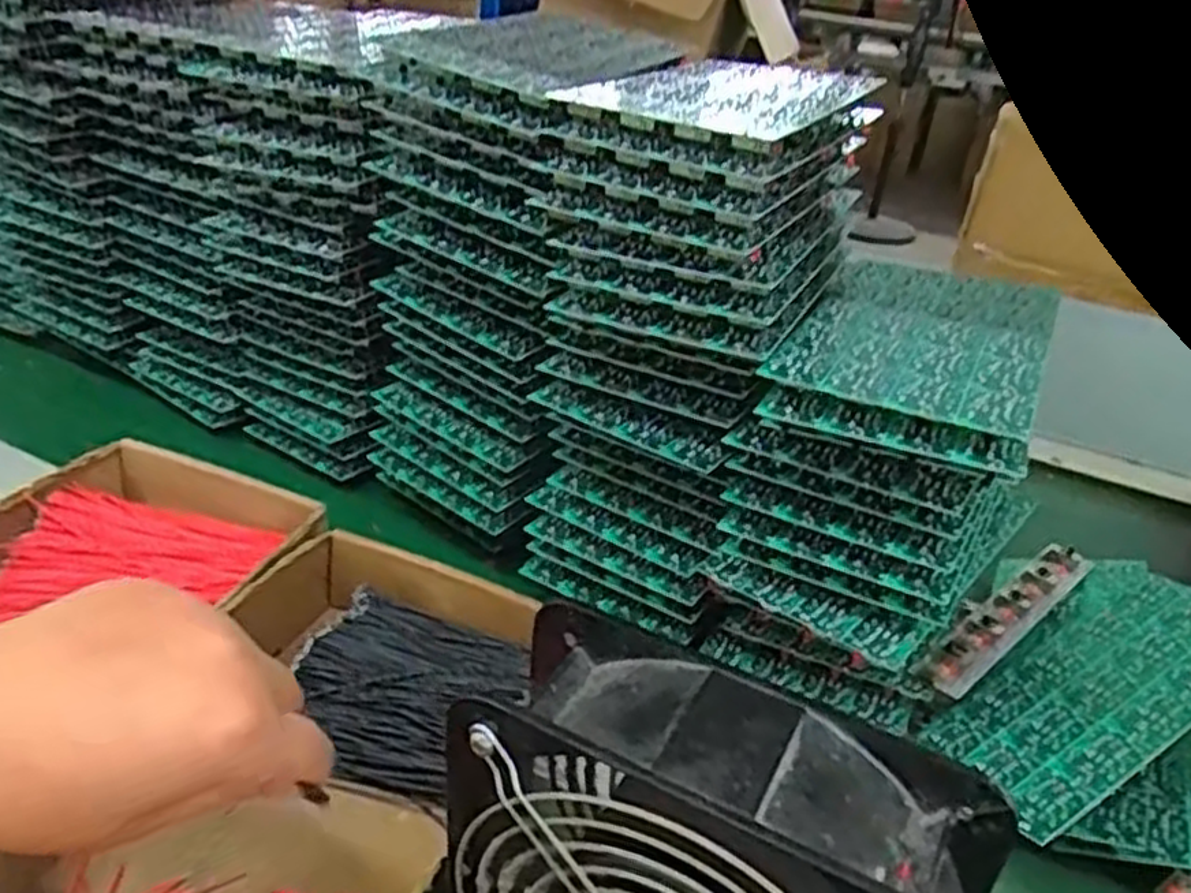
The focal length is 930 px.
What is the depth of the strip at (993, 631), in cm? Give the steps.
Endpoints: (931, 687), (1074, 549)
Physical size ≈ 10.5 cm
Size in the image = √((1074 − 931)² + (687 − 549)²) = 199 px
Depth = focal length × physical size / size in the image = 930 × 10.5 / 199 = 49.1 cm
